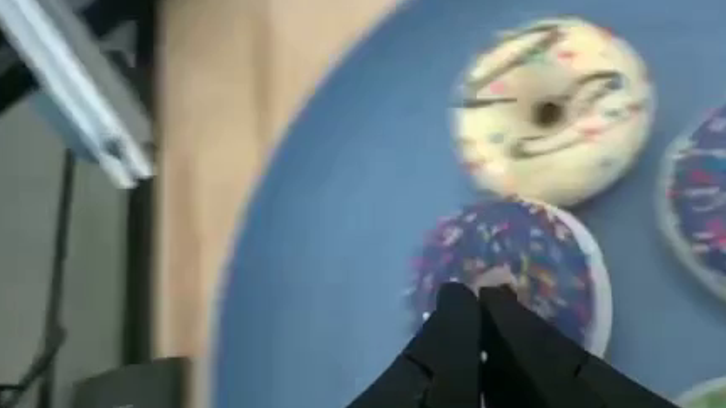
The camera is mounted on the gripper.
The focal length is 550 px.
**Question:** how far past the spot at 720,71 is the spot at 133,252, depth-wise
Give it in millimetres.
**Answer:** 120

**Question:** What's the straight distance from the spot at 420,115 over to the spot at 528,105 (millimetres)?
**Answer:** 39

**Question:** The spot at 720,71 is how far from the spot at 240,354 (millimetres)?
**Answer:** 138

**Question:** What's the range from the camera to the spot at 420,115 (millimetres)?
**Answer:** 158

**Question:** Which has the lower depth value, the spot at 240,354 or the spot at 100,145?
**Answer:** spot at 240,354

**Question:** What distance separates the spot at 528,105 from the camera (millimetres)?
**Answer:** 126

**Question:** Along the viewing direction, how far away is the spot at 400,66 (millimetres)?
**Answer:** 156

